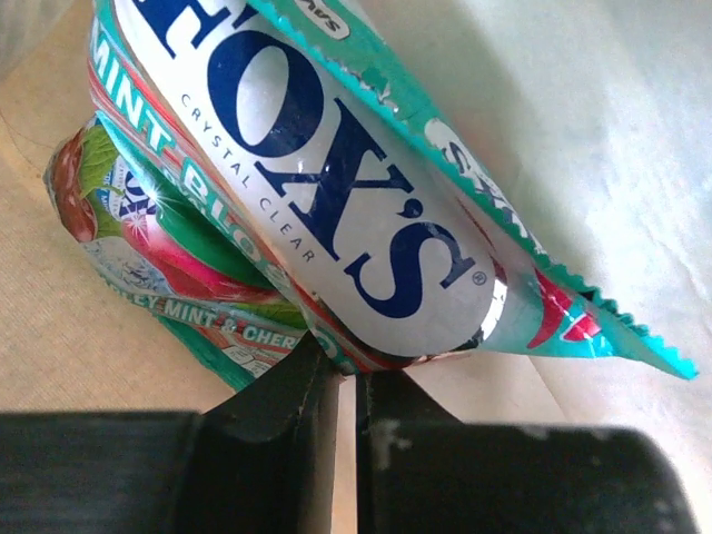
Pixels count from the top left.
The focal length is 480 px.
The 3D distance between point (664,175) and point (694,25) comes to 32 mm.
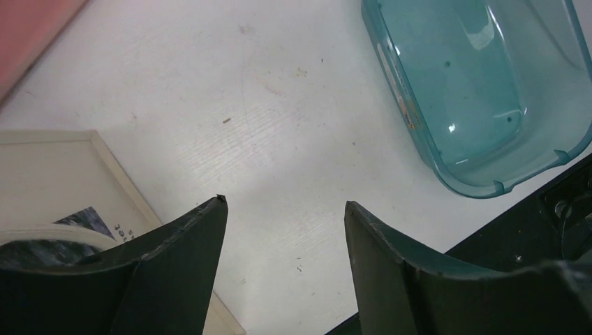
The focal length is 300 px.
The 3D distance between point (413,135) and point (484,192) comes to 117 mm.
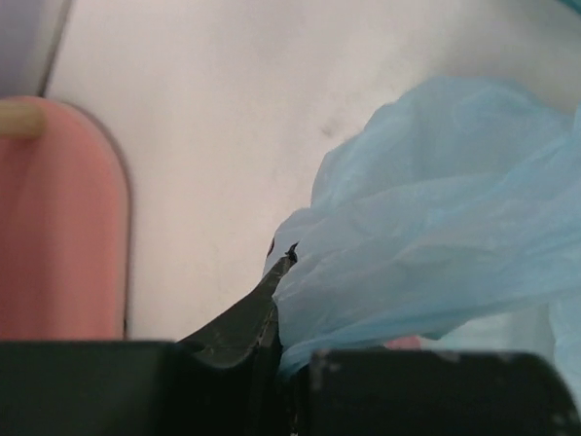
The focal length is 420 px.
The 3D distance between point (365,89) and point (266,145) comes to 92 mm.
